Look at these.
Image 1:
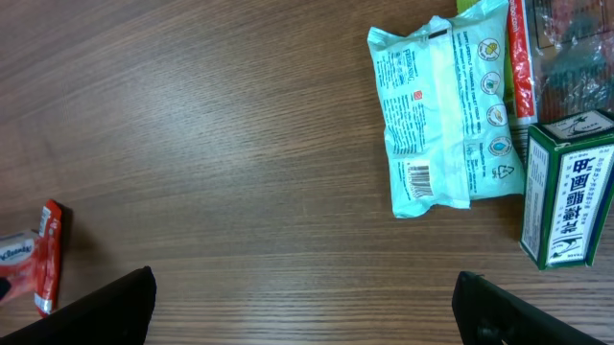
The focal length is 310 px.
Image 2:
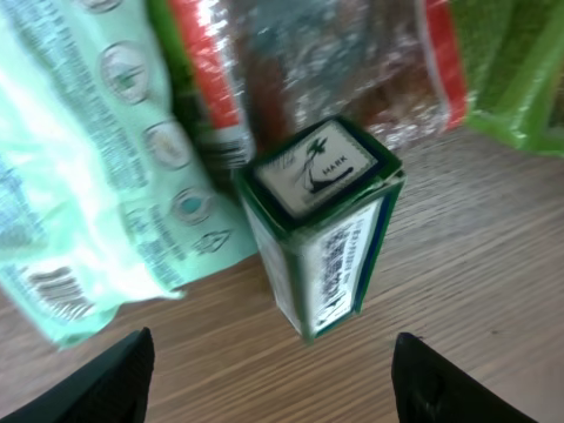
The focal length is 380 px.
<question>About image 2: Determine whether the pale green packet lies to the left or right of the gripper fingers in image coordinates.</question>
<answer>Left</answer>
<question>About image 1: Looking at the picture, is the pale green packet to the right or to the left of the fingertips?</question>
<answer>Right</answer>
